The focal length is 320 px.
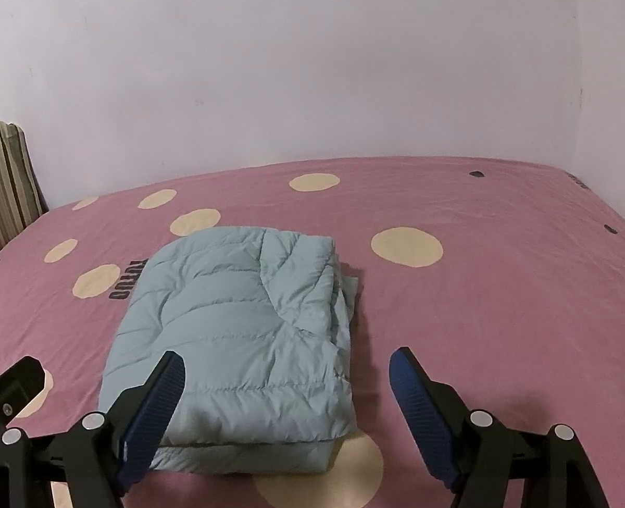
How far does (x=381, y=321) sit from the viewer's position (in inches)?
12.76

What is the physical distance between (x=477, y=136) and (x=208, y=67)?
600 mm

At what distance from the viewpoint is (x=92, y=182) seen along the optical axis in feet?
2.275

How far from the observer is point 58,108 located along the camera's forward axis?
1.868ft

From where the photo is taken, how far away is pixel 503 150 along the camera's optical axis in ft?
2.081

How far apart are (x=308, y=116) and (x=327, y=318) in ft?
1.608

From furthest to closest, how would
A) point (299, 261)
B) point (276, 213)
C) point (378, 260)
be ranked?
point (276, 213)
point (378, 260)
point (299, 261)

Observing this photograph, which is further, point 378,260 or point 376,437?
point 378,260

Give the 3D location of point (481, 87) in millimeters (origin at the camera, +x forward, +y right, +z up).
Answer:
(560, 377, 364)

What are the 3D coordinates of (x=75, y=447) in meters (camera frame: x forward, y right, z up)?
(0.053, -0.059, -0.049)

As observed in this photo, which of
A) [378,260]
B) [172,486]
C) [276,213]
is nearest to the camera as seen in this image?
[172,486]

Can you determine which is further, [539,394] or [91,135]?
[91,135]

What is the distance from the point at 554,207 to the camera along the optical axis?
468mm

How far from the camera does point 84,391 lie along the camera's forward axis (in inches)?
10.41

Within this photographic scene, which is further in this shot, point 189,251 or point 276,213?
point 276,213

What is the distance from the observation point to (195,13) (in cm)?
48.6

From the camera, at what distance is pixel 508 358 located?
0.260 metres

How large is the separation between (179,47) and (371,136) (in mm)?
453

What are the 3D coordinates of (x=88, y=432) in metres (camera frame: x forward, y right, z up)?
(0.059, -0.058, -0.047)

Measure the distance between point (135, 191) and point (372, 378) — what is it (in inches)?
28.76

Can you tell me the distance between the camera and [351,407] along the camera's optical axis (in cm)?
20.6

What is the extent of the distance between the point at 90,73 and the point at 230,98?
37.4 cm

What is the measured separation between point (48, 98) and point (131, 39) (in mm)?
305
